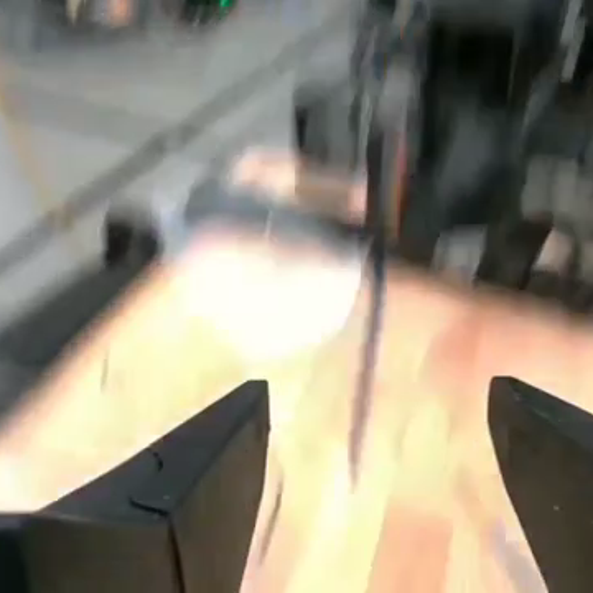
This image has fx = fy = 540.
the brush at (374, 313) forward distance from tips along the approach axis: 15.6in.
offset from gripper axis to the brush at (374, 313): Right 1.5in, then down 5.4in.
